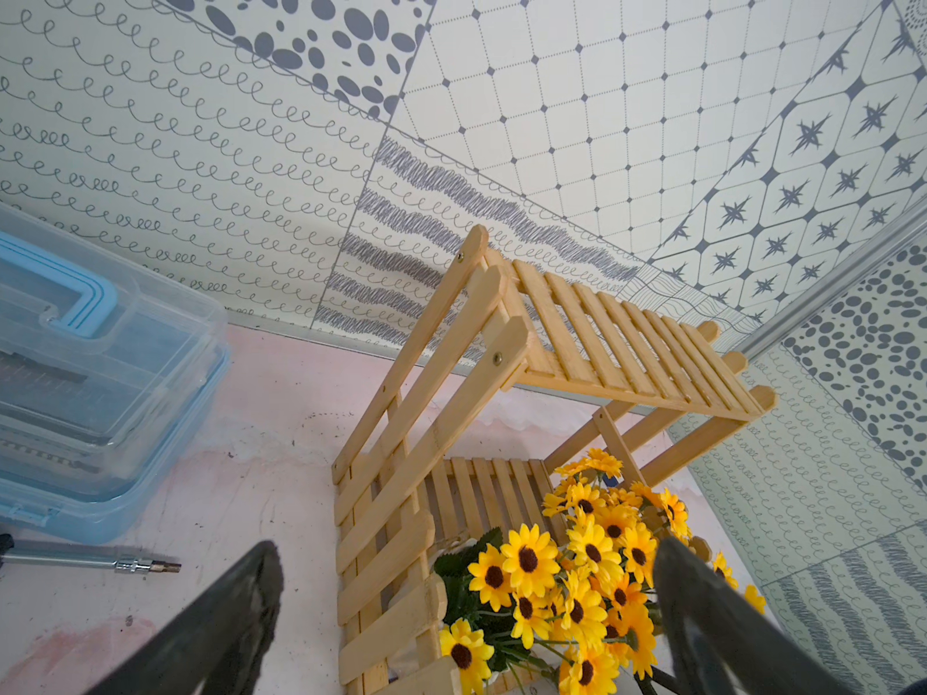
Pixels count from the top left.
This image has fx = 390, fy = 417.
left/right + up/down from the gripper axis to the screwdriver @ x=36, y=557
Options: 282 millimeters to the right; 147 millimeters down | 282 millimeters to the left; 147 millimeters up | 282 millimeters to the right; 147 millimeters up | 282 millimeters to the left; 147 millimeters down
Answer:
282 millimeters to the left; 147 millimeters down
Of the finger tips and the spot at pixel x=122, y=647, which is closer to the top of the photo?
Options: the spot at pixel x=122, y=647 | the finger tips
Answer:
the finger tips
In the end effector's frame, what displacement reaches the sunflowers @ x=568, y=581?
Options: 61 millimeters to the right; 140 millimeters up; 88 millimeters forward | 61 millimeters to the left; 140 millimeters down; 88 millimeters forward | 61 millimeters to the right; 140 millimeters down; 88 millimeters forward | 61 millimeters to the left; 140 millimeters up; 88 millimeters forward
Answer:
61 millimeters to the right; 140 millimeters down; 88 millimeters forward
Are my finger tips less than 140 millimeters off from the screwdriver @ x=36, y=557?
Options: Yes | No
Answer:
No
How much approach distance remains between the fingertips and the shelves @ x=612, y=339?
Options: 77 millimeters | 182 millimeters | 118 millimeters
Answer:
182 millimeters
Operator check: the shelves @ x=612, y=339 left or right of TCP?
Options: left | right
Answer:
right
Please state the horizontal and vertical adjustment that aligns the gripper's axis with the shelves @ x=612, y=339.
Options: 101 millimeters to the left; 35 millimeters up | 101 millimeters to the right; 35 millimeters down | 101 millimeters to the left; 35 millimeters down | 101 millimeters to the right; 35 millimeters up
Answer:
101 millimeters to the right; 35 millimeters down
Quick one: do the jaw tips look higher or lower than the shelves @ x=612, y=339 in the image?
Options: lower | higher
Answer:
lower
